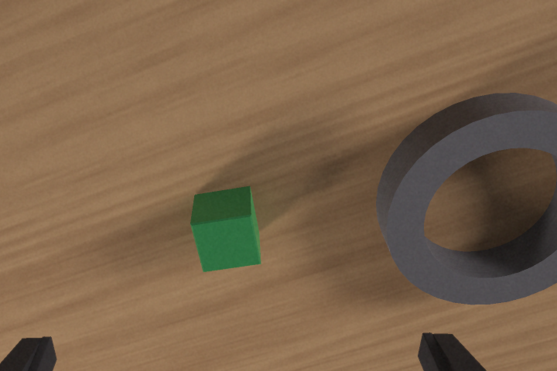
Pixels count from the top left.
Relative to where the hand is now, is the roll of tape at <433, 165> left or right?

Going by the photo, right.

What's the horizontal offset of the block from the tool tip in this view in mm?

Maybe 4 millimetres to the left.

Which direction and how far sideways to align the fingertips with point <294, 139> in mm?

Should be 31 millimetres to the right.

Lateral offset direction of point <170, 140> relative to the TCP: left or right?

Left, I think.

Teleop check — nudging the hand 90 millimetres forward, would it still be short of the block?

yes

